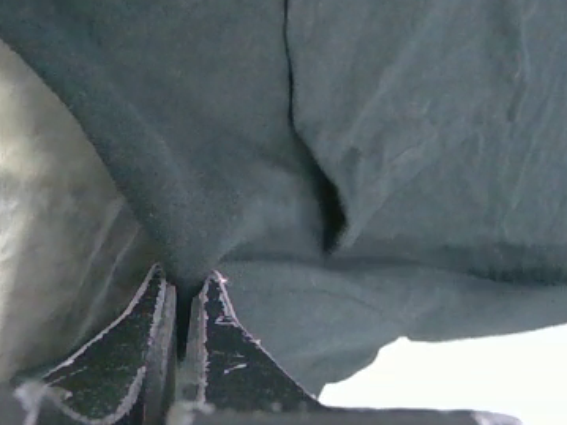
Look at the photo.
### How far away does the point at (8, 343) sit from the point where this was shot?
Around 0.202 m.

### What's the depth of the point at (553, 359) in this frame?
Around 0.782 m.

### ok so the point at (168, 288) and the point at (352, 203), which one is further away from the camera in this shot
The point at (352, 203).

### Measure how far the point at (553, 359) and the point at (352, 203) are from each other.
Around 0.584 m.

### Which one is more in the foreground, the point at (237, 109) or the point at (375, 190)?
The point at (237, 109).

